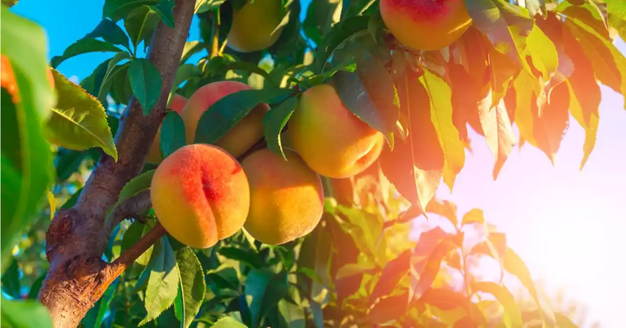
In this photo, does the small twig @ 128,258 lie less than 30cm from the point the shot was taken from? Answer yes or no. no
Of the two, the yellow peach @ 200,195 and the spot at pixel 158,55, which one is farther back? the spot at pixel 158,55
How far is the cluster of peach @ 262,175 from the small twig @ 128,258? 11.6cm
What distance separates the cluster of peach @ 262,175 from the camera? 64.1cm
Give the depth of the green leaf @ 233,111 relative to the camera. 64.3cm
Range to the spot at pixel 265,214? 64.1cm
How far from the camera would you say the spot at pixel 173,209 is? 59.1cm
